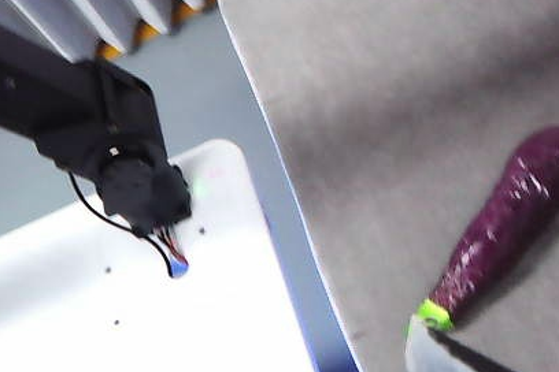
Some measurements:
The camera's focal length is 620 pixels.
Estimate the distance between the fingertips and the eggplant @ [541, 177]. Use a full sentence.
From the end effector fingertips to the eggplant it is 333mm.

